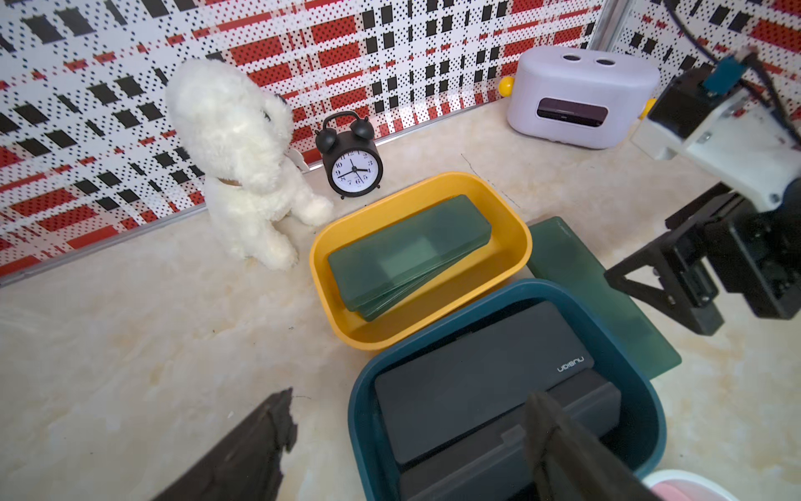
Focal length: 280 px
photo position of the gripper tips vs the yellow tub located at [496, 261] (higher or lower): lower
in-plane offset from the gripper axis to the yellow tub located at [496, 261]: 12 cm right; 10 cm down
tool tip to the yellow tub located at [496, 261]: 30 cm
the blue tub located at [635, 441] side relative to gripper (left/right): right
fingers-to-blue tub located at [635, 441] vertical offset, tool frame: 16 cm down
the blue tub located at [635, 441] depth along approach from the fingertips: 8 cm
